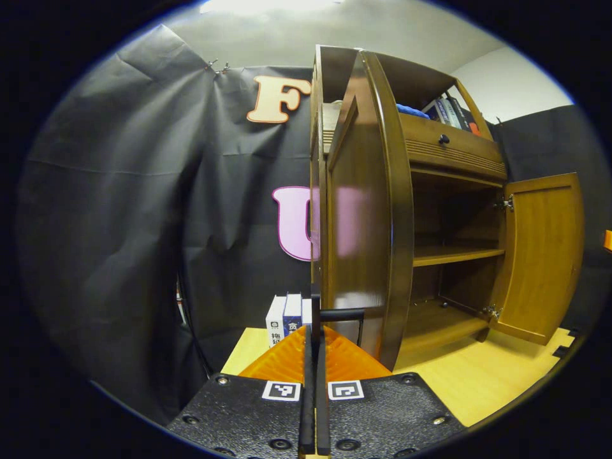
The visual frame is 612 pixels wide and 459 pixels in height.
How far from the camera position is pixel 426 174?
36.5 cm

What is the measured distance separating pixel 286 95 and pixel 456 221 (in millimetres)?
904

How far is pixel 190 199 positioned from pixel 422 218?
0.82m

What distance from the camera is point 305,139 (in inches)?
27.80

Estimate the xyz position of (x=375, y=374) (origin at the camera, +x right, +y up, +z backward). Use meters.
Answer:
(0.032, -0.078, -0.069)

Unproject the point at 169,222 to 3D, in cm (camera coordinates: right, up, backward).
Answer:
(-37.2, 2.3, -46.8)

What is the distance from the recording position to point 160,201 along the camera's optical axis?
0.43 m

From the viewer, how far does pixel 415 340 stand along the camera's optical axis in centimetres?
43.2

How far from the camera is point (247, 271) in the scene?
690 mm

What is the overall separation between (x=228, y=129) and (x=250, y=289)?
0.69 metres

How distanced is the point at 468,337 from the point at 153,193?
108.3cm

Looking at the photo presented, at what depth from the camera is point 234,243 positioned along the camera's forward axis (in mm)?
666

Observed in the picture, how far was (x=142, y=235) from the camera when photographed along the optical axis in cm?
38.6

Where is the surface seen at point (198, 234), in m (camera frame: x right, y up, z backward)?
(-0.334, -0.015, -0.571)

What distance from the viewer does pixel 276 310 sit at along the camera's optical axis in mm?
386

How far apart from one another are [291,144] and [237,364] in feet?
2.76

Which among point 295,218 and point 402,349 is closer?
point 402,349

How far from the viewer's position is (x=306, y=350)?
3.75 inches

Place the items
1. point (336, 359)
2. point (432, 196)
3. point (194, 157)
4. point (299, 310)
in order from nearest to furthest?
point (336, 359) < point (299, 310) < point (194, 157) < point (432, 196)

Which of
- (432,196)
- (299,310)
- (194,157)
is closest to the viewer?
(299,310)

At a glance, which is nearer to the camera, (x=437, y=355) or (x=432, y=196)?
(x=437, y=355)

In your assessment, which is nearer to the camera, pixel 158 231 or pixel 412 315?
pixel 158 231

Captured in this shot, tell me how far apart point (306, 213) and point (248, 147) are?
0.36 meters
